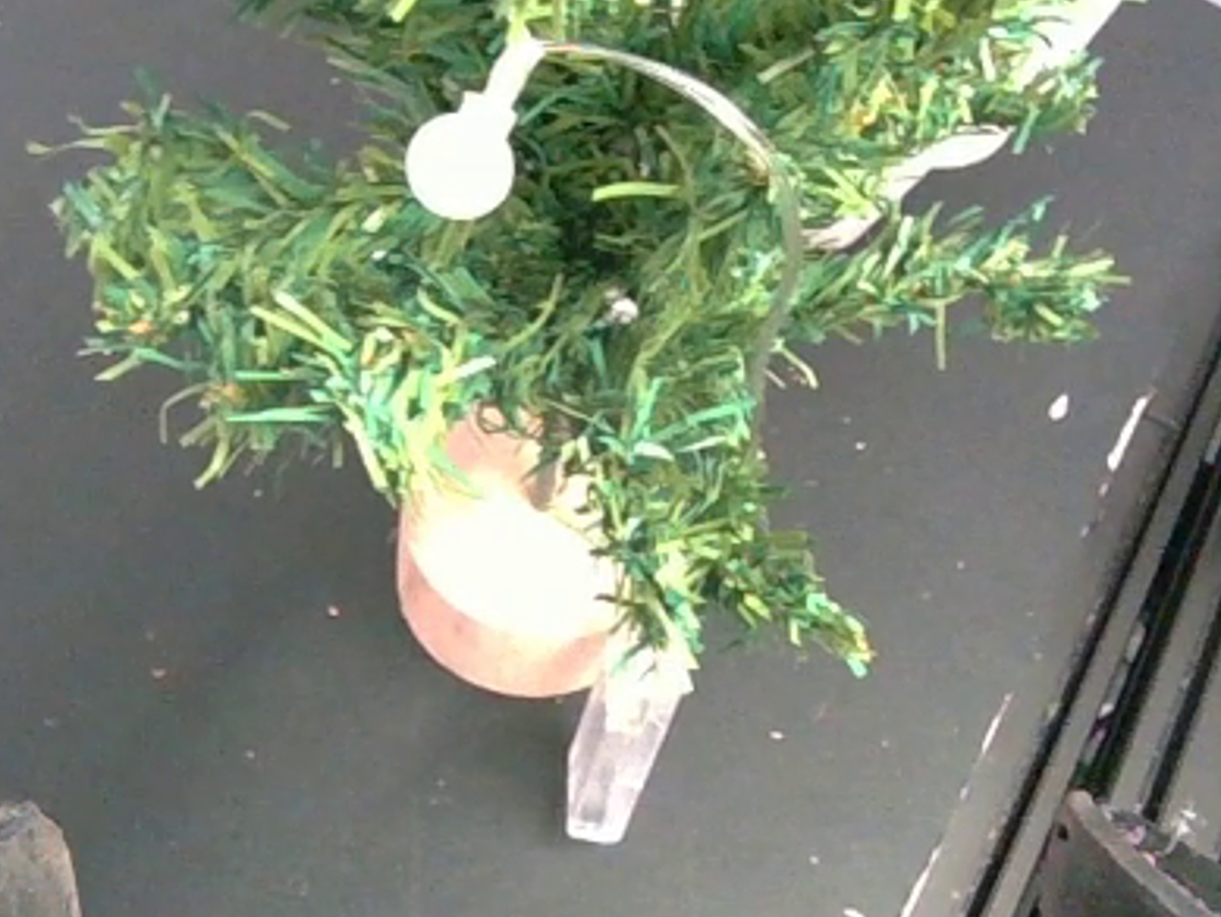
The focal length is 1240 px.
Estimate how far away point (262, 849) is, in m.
0.382
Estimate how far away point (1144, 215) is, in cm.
59.4
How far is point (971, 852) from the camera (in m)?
0.416
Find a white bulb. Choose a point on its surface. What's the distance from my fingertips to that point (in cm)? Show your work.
Where the fingertips would meet: at (567, 876), depth ≈ 9.6 cm
White bulb: at (462, 158), depth ≈ 18.0 cm
Ahead = object depth − fingertip depth = 18.0 − 9.6 = 8.4 cm
Right of the fingertips ≈ -1.5 cm
Down from the fingertips ≈ -7.6 cm
Straight-line distance = √(ahead² + right² + down²) = √(8.4² + (-1.5)² + (-7.6)²) = 11.4 cm
